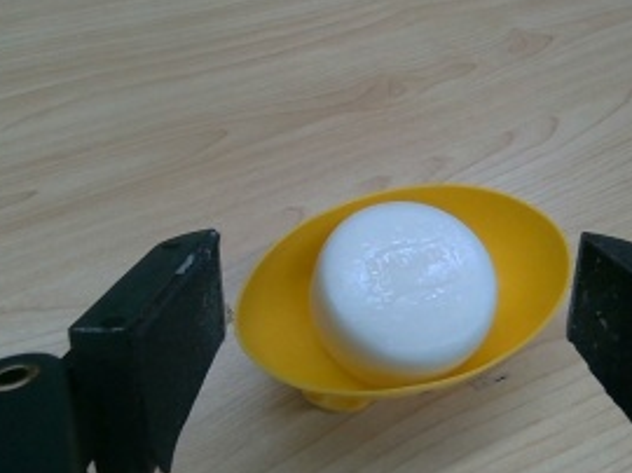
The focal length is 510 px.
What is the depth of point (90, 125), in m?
0.27
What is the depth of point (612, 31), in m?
0.36
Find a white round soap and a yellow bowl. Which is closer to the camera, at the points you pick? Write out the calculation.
White round soap: at (406, 279), depth ~ 17.2 cm
Yellow bowl: at (523, 240), depth ~ 20.3 cm
Comparison: 17.2 < 20.3
Closer: white round soap
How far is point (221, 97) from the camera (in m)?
0.29
